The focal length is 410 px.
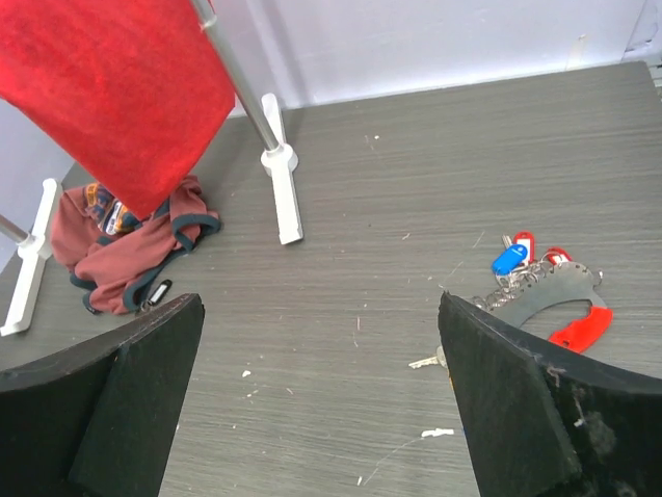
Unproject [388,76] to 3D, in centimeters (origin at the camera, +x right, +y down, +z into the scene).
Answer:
(10.1, -30.4, 72.4)

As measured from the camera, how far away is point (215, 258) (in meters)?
0.626

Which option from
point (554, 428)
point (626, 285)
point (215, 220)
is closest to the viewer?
point (554, 428)

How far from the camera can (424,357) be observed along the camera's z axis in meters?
0.454

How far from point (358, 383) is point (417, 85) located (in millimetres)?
524

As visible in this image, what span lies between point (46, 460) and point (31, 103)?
0.448 meters

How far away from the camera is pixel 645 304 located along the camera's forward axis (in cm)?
42.0

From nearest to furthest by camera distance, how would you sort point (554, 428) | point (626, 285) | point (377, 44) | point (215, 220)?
point (554, 428) → point (626, 285) → point (215, 220) → point (377, 44)

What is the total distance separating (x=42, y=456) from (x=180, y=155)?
0.551 metres

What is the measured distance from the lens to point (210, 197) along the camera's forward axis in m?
0.710

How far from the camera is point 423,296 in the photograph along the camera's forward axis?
495 mm

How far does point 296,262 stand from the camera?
0.579 m

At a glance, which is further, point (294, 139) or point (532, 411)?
point (294, 139)

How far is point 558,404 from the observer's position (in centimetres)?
7.3

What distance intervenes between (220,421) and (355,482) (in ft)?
0.576

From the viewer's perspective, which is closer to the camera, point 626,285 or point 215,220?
point 626,285

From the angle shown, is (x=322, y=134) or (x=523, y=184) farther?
(x=322, y=134)

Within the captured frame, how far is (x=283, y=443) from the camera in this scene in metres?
0.445

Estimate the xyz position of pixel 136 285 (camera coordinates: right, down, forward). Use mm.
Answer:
(-293, 56, 608)

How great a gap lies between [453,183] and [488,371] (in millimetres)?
508

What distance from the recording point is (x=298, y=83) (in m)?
0.769

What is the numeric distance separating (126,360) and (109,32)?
19.34 inches

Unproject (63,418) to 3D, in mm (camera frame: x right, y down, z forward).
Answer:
(-47, 30, 70)
